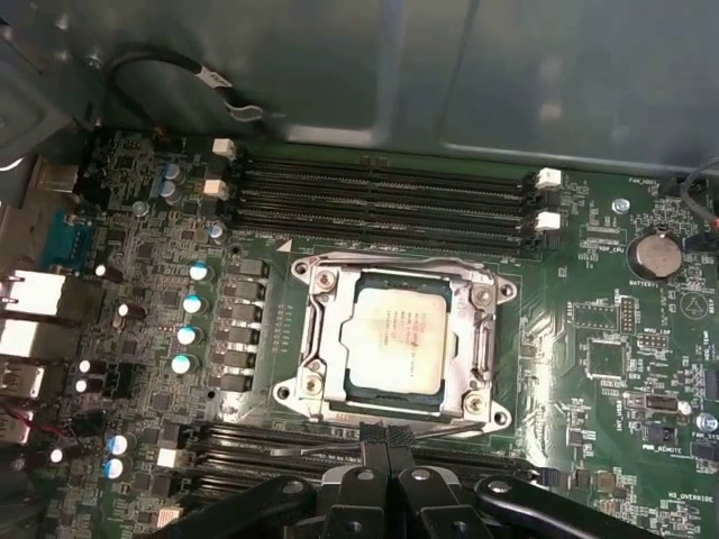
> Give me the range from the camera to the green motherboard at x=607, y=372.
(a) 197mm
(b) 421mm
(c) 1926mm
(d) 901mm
(a)
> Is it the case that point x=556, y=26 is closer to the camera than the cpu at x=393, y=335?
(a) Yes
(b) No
(a)
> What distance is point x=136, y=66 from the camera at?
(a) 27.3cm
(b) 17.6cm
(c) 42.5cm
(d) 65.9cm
(b)
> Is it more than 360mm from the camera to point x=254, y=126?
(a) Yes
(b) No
(b)
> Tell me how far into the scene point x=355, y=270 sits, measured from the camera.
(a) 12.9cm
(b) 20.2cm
(b)
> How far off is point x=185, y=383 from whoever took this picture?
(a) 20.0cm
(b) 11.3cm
(a)
